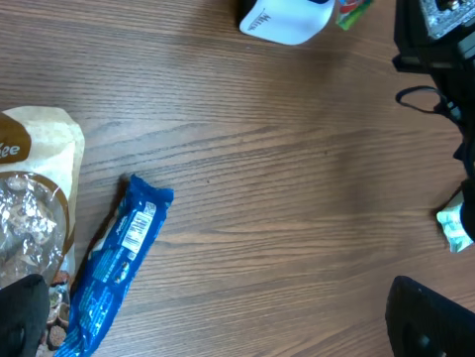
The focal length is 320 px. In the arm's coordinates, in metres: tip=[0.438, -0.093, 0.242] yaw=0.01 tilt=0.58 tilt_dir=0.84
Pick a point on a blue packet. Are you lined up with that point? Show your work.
Blue packet: at (118, 253)
Where the gripper would land: (111, 203)
Offset right in the image ≈ 0.002 m
Offset up in the image ≈ -0.042 m
Image right, in the arm's axes = (cos(yaw), sin(yaw)) = (cos(0.01), sin(0.01)) = (1.000, 0.010)
Image up, in the arm's axes = (-sin(yaw), cos(yaw)) = (-0.010, 1.000)
Move = offset right · image right + offset up · image up = 0.002 · (1.000, 0.010) + (-0.042) · (-0.010, 1.000) = (0.002, -0.042) m
Target = tip + move = (0.438, -0.093) + (0.002, -0.042) = (0.440, -0.135) m
Length of the move = √(0.002² + (-0.042)²) = 0.042 m
Lined up (within 0.02 m)? 0.042 ≥ 0.02, so no
